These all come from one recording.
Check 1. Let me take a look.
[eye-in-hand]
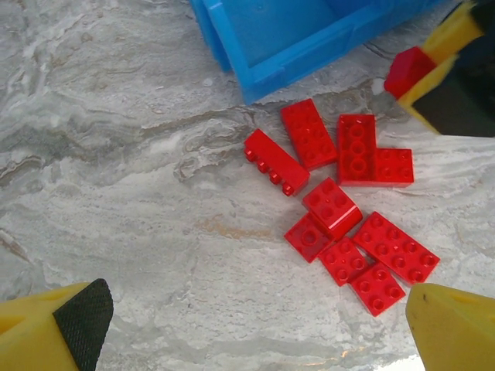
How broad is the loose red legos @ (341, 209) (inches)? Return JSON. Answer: {"result_in": 2}
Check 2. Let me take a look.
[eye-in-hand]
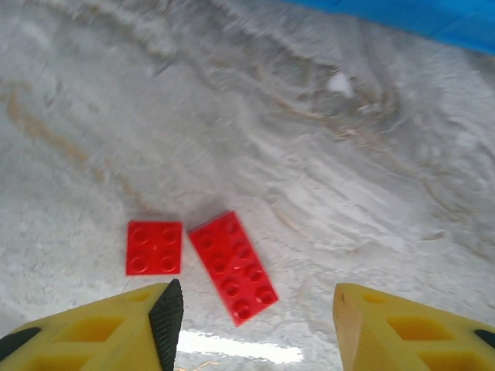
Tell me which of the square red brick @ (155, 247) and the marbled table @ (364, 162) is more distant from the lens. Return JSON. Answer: {"result": "marbled table"}
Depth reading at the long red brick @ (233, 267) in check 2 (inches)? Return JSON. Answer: {"result_in": 7}
